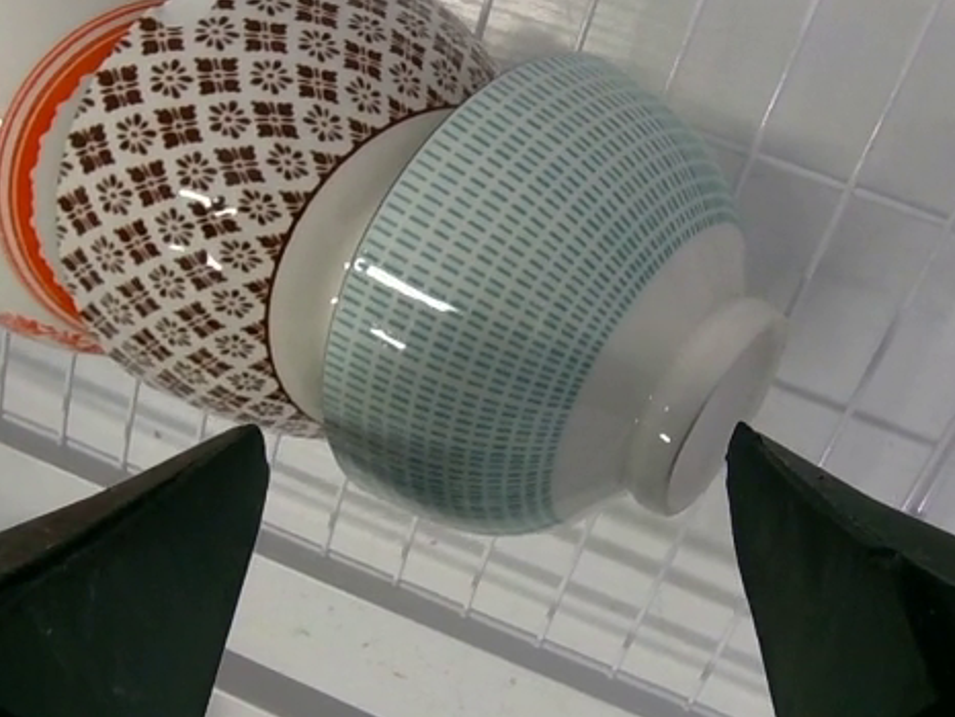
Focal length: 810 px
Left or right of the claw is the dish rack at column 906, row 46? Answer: right
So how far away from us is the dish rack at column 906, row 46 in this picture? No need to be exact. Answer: ~231 mm
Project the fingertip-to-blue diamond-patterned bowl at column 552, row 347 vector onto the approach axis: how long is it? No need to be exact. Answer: ~8 mm
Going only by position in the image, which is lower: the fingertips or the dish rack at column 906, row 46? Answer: the fingertips
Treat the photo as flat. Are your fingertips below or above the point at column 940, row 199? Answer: below
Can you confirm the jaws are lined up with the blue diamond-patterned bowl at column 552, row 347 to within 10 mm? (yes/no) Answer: no
